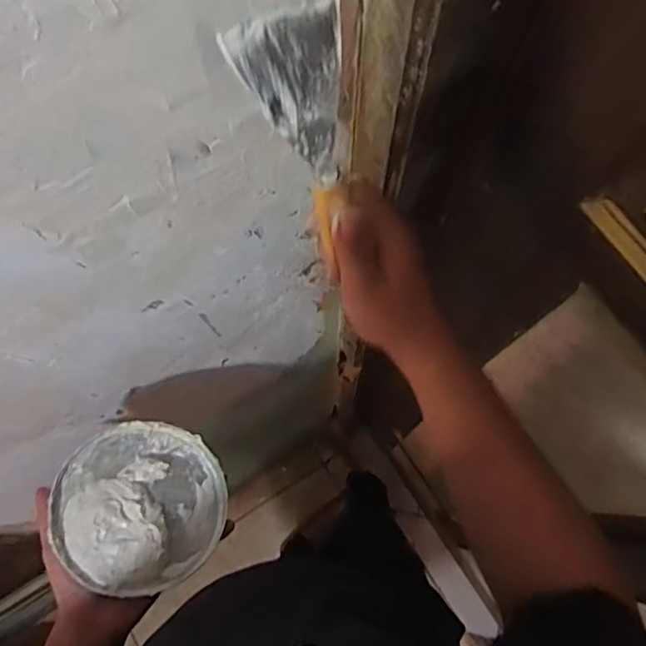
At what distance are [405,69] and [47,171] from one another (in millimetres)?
206

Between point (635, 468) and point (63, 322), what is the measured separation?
1.661ft

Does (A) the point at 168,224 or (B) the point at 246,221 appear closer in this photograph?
(A) the point at 168,224

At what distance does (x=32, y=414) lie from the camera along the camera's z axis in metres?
0.530

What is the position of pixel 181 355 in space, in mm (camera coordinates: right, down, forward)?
(-158, 37, 614)

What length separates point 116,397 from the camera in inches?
24.00

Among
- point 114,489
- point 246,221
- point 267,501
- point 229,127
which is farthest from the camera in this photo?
point 267,501

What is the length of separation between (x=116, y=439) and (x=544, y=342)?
41.9 centimetres

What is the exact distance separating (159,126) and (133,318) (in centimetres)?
21.4

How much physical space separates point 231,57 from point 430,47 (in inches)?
4.51

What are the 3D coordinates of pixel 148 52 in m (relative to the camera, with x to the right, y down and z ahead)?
(-0.084, -0.131, 0.267)

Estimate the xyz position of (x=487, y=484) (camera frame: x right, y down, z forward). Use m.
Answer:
(0.129, 0.127, 0.434)

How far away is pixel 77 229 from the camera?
1.119 ft

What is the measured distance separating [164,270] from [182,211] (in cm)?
7.3

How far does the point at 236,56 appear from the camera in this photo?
9.87 inches

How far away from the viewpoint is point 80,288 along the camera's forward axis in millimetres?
395

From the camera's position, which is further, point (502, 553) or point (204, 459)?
point (204, 459)

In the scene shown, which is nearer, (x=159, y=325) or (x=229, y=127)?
(x=229, y=127)

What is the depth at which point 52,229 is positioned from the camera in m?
0.330

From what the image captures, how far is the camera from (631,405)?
462 mm

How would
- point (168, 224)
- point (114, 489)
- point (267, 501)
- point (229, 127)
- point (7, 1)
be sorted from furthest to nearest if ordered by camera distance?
point (267, 501)
point (114, 489)
point (168, 224)
point (229, 127)
point (7, 1)

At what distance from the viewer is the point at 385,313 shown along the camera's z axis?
1.175ft

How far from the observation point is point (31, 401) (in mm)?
508
